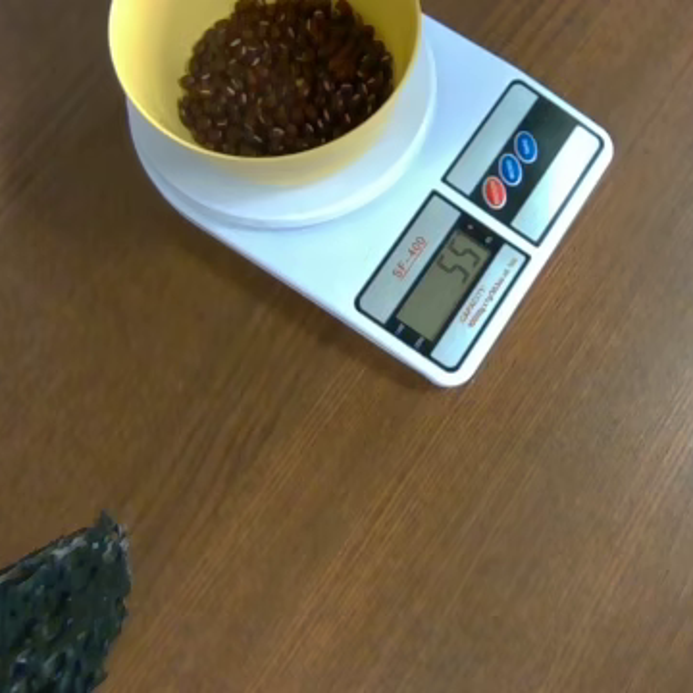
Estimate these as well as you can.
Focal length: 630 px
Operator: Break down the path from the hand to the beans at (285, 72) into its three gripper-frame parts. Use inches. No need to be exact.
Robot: 2 to the left, 2 up, 9 forward
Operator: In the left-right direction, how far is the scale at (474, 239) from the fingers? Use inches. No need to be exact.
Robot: 1 to the right
